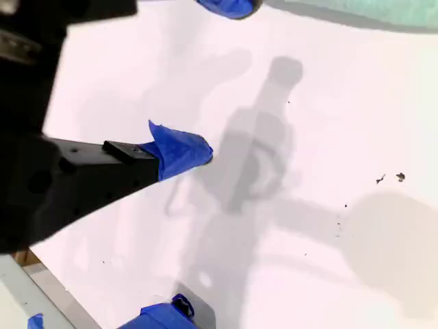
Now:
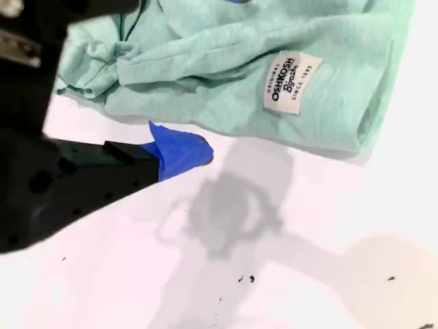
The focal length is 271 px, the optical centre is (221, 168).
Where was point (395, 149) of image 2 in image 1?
out of view
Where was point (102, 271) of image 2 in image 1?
[156, 216]
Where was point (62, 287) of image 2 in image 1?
[105, 236]
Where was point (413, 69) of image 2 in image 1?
out of view
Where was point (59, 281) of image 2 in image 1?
[101, 229]
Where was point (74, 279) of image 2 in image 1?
[120, 226]
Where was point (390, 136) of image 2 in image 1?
out of view
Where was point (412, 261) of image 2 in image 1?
out of view
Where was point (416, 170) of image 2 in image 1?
out of view
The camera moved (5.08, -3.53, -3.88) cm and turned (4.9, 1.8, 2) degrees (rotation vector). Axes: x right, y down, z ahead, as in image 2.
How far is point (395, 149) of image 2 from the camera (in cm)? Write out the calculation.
Match in image 1: out of view, so can't triangulate
Estimated depth ≈ 12.8 cm
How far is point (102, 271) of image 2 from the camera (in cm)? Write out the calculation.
Match in image 1: (156, 216)
Lens distortion: small
Without the rotation = (156, 216) rotated by (-4.9, -1.8, -2) degrees = (148, 243)
Shift in x = 148 − 102 = 46 px
Pixels from centre = 148 − 221 = -73 px
Depth = (focal length × move right − pixels from centre × move ahead) / shift = (271 × 5.08 − (-73) × (-3.88)) / 46 = (1376.68 − 283.24) / 46 = 1093.44 / 46 = 23.8 cm
